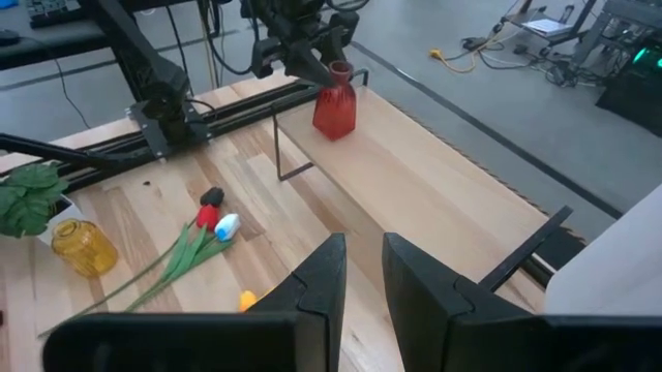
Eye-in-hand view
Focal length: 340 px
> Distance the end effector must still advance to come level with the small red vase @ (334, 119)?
Roughly 424 millimetres
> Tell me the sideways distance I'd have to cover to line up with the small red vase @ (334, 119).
8 millimetres left
